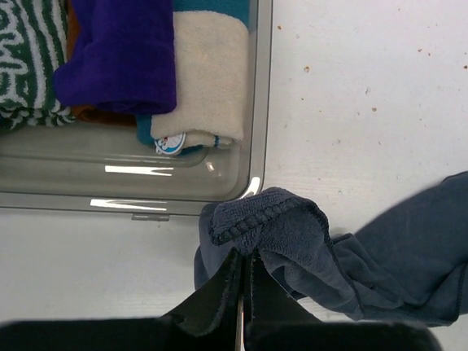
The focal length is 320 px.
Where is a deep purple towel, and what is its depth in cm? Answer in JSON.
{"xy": [120, 71], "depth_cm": 26.9}
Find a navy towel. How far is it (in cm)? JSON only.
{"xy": [427, 264], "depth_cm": 44.0}
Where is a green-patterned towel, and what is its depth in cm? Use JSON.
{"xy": [33, 24], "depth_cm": 30.6}
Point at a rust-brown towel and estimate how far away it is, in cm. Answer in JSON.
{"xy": [85, 113], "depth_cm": 33.8}
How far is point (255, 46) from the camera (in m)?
0.363
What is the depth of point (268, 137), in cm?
41.3
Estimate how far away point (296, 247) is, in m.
0.178
